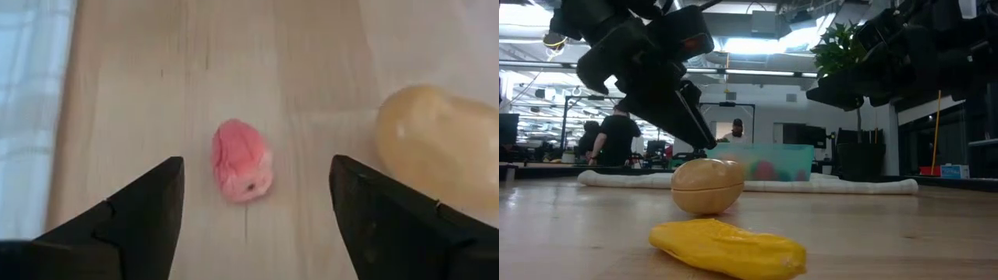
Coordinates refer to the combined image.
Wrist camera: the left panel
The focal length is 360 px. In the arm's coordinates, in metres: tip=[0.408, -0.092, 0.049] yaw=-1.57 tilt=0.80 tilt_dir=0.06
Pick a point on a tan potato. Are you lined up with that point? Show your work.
Tan potato: at (453, 144)
Where the gripper would land, going straight down: (247, 208)
Gap right in the picture ~ 0.074 m
Gap up in the picture ~ 0.015 m
Picture right, in the arm's axes = (cos(yaw), sin(yaw)) = (cos(-1.57), sin(-1.57)) = (0.001, -1.000)
Picture up, in the arm's axes = (-sin(yaw), cos(yaw)) = (1.000, 0.001)
Move = gap right * picture right + gap up * picture up = 0.074 * (0.001, -1.000) + 0.015 * (1.000, 0.001) = (0.015, -0.074) m
Target = tip + move = (0.408, -0.092) + (0.015, -0.074) = (0.423, -0.166) m
Distance to move = sqrt(0.015**2 + (-0.074)**2) = 0.076 m
Lined up (within 0.02 m)? 0.076 >= 0.02, so no
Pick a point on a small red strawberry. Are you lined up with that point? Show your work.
Small red strawberry: at (241, 163)
Where the gripper would land, going straight down: (247, 208)
Gap right in the picture ~ -0.002 m
Gap up in the picture ~ 0.014 m
Picture right, in the arm's axes = (cos(yaw), sin(yaw)) = (cos(-1.57), sin(-1.57)) = (0.001, -1.000)
Picture up, in the arm's axes = (-sin(yaw), cos(yaw)) = (1.000, 0.001)
Move = gap right * picture right + gap up * picture up = -0.002 * (0.001, -1.000) + 0.014 * (1.000, 0.001) = (0.014, 0.002) m
Target = tip + move = (0.408, -0.092) + (0.014, 0.002) = (0.422, -0.090) m
Distance to move = sqrt(0.014**2 + 0.002**2) = 0.014 m
Lined up (within 0.02 m)? 0.014 < 0.02, so yes
